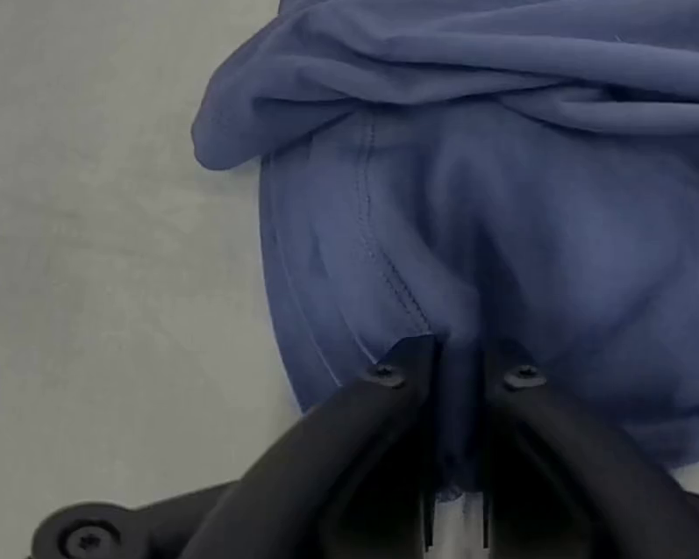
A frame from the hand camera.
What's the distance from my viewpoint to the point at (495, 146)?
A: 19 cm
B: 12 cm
B
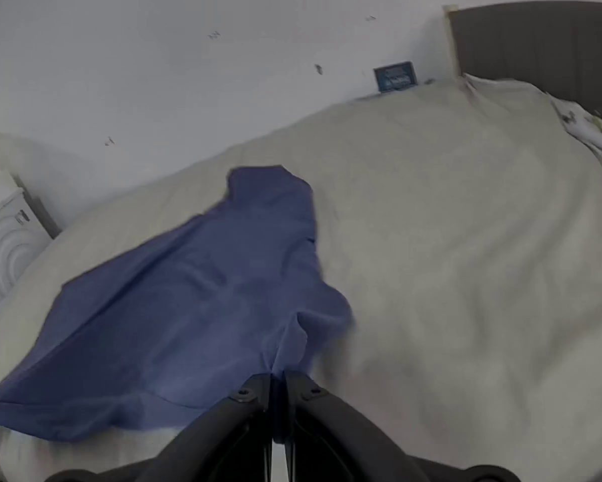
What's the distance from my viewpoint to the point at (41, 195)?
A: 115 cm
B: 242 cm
A
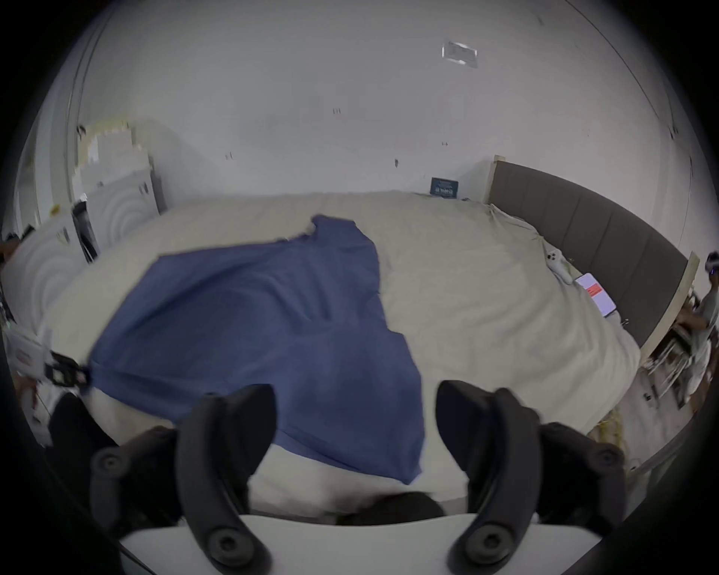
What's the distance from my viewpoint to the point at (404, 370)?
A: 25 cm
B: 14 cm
A
